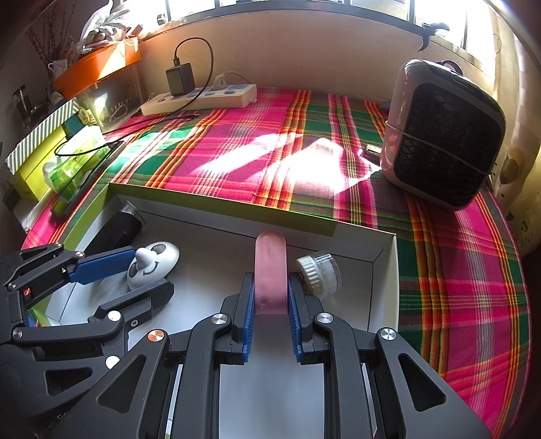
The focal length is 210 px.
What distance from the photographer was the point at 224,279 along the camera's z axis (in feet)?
0.432

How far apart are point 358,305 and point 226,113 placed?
0.320 m

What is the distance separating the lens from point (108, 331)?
6.4cm

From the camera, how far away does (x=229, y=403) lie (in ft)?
0.276

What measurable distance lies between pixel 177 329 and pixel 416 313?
161mm

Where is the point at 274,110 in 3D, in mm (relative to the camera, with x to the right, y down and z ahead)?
(9, -184, 295)

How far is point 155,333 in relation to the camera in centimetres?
6.5

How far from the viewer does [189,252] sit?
14.4 cm

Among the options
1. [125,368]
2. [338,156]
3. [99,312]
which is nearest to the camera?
[125,368]

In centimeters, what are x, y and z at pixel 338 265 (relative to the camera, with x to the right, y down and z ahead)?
(4.7, 2.7, 13.3)

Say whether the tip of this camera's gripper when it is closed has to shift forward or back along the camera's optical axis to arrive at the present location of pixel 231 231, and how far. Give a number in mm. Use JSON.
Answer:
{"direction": "forward", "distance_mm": 20}

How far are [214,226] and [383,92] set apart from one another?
43.3 centimetres

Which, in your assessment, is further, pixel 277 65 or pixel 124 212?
pixel 277 65

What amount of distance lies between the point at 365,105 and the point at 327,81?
0.096 metres

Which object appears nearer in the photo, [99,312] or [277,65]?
[99,312]

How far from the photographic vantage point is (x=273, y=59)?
13.27 inches

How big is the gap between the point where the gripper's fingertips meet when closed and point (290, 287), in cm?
2.7

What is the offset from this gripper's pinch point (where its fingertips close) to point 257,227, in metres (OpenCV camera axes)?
(-0.009, -0.036, 0.008)

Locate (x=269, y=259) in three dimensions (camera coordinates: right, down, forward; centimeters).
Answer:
(0.0, 1.8, 11.3)

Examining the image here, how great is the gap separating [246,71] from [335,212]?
1.333 ft

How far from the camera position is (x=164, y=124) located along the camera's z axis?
0.301 m

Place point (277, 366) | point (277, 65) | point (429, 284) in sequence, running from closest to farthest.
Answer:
point (277, 366)
point (429, 284)
point (277, 65)

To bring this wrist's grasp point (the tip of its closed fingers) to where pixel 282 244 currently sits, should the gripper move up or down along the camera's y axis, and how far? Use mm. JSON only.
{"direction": "up", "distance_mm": 26}

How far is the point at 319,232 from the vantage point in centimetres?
12.5

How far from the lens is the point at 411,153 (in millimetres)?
140

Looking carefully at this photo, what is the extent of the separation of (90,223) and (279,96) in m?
0.368

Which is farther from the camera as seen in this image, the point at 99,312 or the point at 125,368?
the point at 99,312
